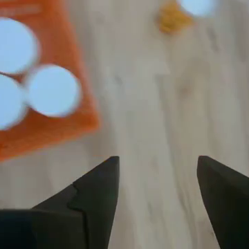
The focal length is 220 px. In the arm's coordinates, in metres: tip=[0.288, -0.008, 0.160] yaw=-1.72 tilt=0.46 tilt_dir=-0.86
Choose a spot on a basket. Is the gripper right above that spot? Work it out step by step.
Basket: at (54, 131)
Going straight down, the gripper lands at: (102, 138)
Gap right in the picture ≈ -0.053 m
Gap up in the picture ≈ 0.011 m
Picture right, in the arm's axes = (cos(yaw), sin(yaw)) = (cos(-1.72), sin(-1.72)) = (-0.149, -0.989)
Picture up, in the arm's axes = (-sin(yaw), cos(yaw)) = (0.989, -0.149)
Move = gap right · picture right + gap up · picture up = -0.053 · (-0.149, -0.989) + 0.011 · (0.989, -0.149) = (0.019, 0.051) m
Goal = tip + move = (0.288, -0.008) + (0.019, 0.051) = (0.307, 0.043) m
Distance to move = √(0.019² + 0.051²) = 0.054 m
Lined up (within 0.02 m)? 0.054 ≥ 0.02, so no
